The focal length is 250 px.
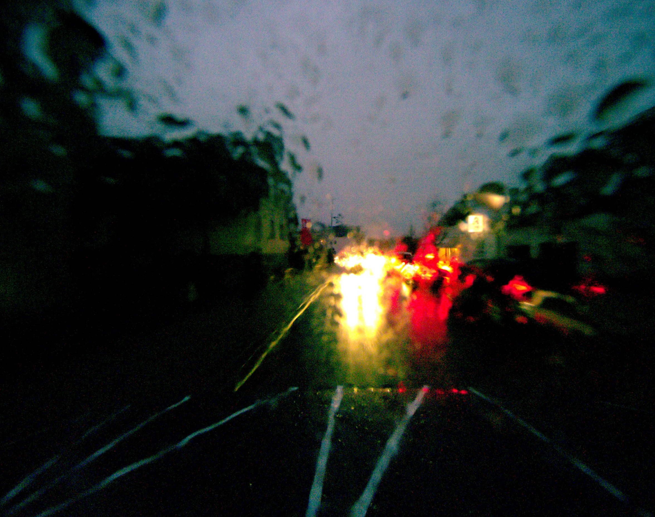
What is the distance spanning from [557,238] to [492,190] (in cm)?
3392

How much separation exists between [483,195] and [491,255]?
31.4 metres

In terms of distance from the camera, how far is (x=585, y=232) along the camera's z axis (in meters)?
11.6

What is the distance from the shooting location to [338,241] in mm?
65004

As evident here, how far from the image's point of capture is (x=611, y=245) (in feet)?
34.2

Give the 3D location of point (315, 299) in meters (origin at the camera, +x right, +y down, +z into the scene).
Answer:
(-0.48, 1.55, 9.64)

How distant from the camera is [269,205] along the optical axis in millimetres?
15675

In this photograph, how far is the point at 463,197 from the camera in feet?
166

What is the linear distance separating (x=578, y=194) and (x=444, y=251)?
878 inches

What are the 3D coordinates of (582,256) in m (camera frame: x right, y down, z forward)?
(12.05, -0.07, 11.45)

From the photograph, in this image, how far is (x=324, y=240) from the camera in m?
67.3

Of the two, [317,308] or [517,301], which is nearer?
[517,301]

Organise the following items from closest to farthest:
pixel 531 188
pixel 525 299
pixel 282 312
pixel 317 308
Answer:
pixel 525 299
pixel 282 312
pixel 317 308
pixel 531 188

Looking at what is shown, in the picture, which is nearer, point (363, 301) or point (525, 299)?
point (525, 299)

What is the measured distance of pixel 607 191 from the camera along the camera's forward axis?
11.3 metres

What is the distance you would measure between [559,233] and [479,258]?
26.6 feet

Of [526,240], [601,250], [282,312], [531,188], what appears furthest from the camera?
[531,188]

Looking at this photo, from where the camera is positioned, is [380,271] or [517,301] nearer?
[517,301]

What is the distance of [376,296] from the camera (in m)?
10.1

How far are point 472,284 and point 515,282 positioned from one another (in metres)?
1.36

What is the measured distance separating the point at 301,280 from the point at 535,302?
12753mm

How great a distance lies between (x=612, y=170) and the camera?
11.9 meters

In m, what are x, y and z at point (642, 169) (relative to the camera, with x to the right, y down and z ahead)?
(13.55, -3.84, 10.33)
